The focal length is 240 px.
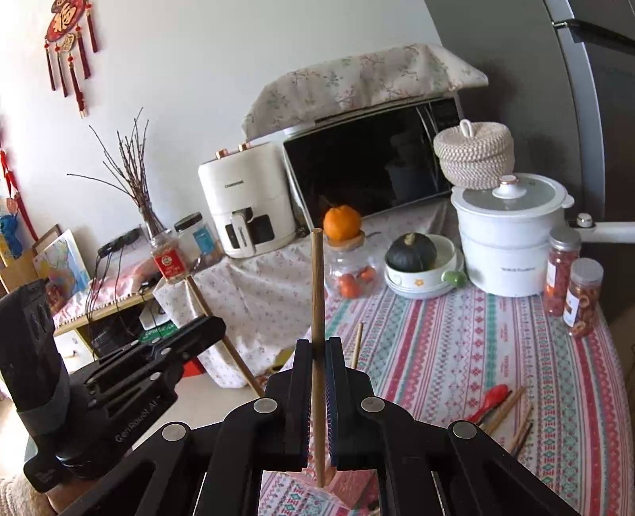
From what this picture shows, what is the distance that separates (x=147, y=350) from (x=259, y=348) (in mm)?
687

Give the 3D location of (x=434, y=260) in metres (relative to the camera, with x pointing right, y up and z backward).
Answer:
(0.234, 0.013, -0.559)

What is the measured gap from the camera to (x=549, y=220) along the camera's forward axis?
36.3 centimetres

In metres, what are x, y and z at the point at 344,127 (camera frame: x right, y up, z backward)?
(0.061, 0.326, -0.628)

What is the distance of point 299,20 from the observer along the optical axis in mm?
745

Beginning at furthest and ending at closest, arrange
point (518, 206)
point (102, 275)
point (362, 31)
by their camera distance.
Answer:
1. point (102, 275)
2. point (362, 31)
3. point (518, 206)

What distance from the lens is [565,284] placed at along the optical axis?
1.135ft

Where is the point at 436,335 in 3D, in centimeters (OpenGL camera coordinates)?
(20.9, -12.2, -48.1)

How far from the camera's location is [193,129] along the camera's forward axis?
0.879m

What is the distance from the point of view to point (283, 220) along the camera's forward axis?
0.810m

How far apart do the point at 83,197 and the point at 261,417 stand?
1338mm

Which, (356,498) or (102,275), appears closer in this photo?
(356,498)

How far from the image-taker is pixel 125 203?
3.152ft

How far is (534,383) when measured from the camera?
0.315m

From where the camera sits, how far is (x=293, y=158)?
0.654m

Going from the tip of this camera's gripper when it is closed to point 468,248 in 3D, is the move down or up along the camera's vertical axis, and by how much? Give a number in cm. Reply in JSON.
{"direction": "up", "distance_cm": 7.2}

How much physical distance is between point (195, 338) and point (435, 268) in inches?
19.43

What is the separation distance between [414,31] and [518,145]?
1.866ft

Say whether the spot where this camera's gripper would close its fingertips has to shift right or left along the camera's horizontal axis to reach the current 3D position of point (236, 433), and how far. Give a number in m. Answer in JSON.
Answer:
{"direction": "left", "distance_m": 0.023}

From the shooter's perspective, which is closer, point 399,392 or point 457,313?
point 399,392

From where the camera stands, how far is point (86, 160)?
33.73 inches

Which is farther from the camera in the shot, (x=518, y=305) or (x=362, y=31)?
(x=362, y=31)

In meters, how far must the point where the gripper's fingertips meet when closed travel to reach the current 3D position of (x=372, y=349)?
0.406

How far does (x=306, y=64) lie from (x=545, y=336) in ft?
3.318

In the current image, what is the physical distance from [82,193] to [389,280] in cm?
123.4

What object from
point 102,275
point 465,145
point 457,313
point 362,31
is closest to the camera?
point 465,145

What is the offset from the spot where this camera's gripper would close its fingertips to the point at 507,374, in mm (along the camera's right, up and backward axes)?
(283, -125, -222)
